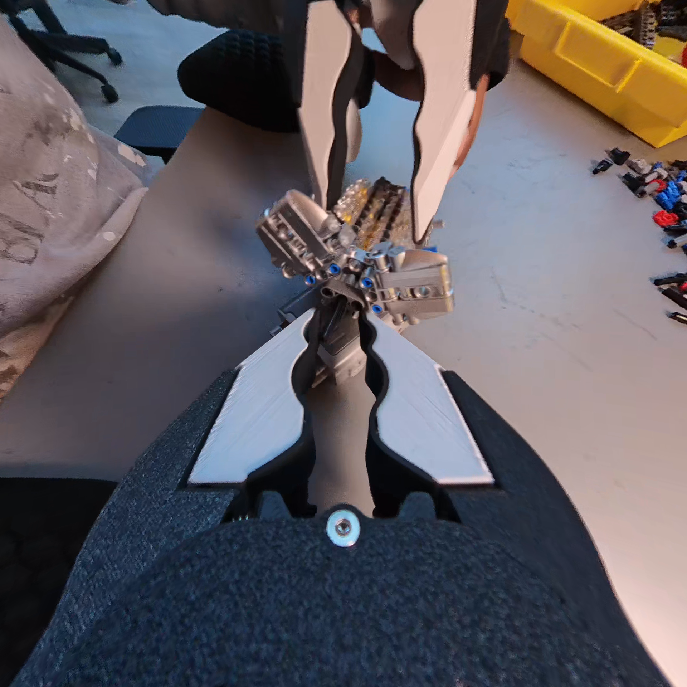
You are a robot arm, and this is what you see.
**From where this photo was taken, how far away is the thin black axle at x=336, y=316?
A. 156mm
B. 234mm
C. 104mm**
A.

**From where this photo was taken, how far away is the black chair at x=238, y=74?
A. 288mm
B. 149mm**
A.

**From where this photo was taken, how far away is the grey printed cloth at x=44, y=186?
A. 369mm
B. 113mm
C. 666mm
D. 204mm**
D.

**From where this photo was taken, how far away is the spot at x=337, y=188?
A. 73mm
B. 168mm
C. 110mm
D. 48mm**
B.

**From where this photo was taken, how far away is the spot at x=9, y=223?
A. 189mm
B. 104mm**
A.

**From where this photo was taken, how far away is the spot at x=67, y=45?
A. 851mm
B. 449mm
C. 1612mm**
C.

